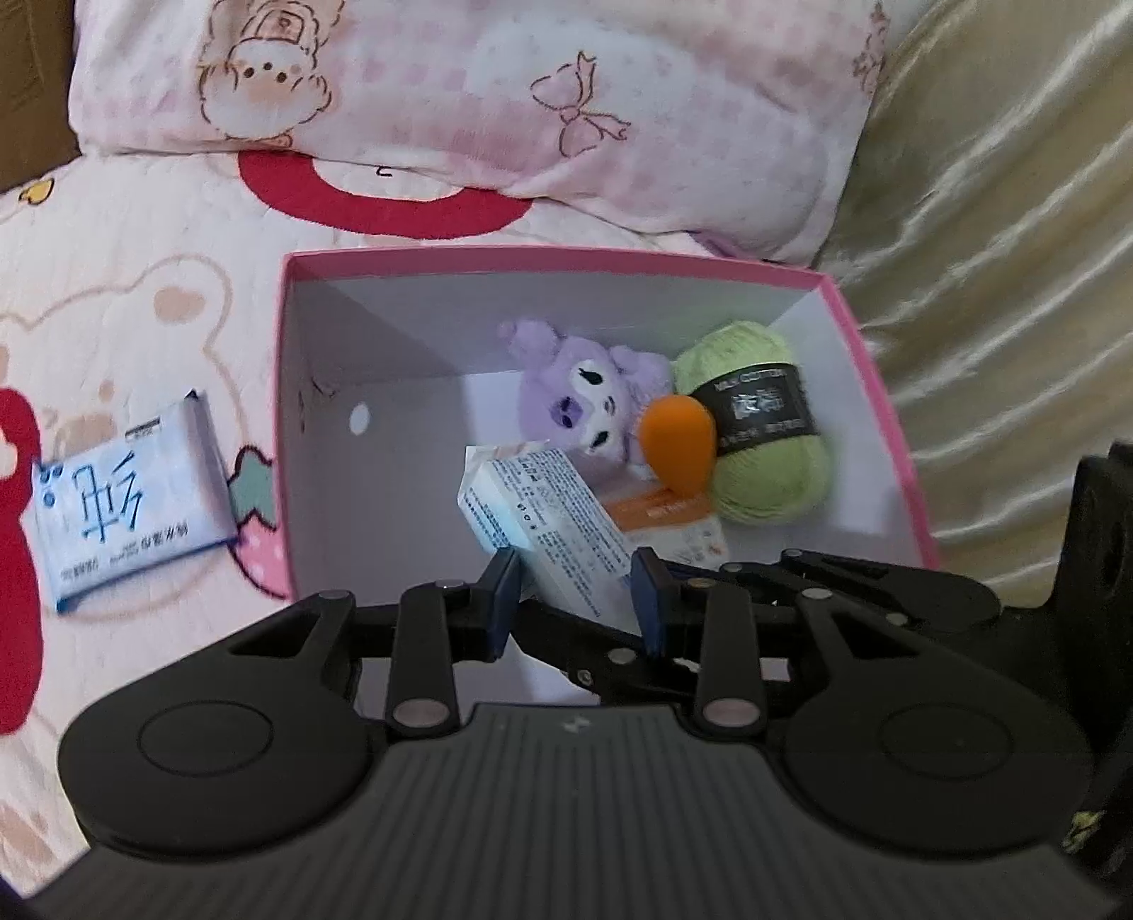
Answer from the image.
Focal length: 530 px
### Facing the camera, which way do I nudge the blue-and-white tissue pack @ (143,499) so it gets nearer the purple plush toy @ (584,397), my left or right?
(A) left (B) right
(A) left

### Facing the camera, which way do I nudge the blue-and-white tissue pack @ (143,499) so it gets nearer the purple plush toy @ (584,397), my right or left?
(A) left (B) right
(A) left

